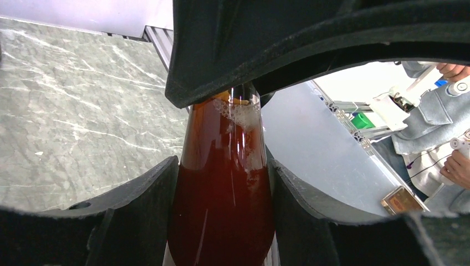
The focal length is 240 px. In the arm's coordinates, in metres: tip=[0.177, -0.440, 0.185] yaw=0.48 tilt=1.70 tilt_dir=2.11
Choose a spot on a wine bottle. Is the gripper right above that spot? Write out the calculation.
Wine bottle: pixel (220, 226)
Spot straight below the gripper: (224, 162)
Error right in the picture ≈ -0.007 m
Error up in the picture ≈ -0.050 m
Picture right, in the arm's axes = (cos(yaw), sin(yaw)) = (cos(0.48), sin(0.48)) = (0.887, 0.462)
Picture up, in the arm's axes = (-sin(yaw), cos(yaw)) = (-0.462, 0.887)
Move = error right · picture right + error up · picture up = -0.007 · (0.887, 0.462) + (-0.050) · (-0.462, 0.887) = (0.017, -0.048) m
Target = tip + move = (0.177, -0.440) + (0.017, -0.048) = (0.194, -0.488) m
Distance to move = √(0.017² + (-0.048)²) = 0.051 m
Lined up (within 0.02 m)? 0.051 ≥ 0.02, so no
